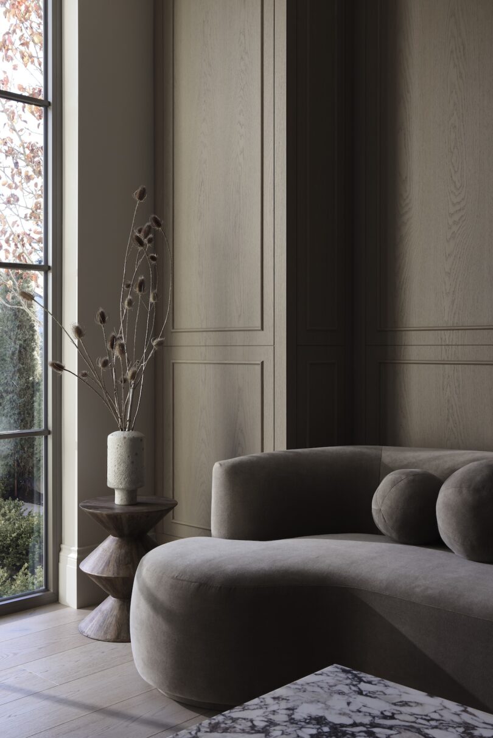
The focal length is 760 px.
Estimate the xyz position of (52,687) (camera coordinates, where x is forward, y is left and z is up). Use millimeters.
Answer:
(2654, 679, -1113)

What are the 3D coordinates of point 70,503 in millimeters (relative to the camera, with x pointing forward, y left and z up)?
(3576, 829, -632)

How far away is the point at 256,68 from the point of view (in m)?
3.39

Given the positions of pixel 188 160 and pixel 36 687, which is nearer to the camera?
pixel 36 687

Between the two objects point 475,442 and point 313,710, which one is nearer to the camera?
point 313,710

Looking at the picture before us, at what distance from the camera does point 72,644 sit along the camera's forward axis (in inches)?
120

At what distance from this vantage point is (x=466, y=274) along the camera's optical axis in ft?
10.4

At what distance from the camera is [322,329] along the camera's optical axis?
3.43m

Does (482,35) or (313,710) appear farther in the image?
(482,35)

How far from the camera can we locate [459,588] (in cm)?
215

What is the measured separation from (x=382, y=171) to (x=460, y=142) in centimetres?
40

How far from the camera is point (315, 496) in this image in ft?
9.87

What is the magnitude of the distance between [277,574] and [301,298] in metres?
1.37

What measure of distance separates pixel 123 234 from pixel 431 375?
1.63 metres

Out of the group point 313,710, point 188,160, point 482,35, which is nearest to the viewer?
point 313,710

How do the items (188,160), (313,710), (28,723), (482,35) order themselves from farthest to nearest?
(188,160), (482,35), (28,723), (313,710)

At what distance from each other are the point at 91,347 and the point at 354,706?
2575 millimetres

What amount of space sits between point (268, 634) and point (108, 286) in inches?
77.0

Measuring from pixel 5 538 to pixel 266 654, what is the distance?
159 cm

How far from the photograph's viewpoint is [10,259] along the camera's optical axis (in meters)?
3.46

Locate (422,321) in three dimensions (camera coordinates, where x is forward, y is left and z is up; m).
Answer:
(3.31, -0.77, 0.21)

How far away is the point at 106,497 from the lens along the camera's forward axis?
3.37 m

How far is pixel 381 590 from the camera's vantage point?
2.25 m
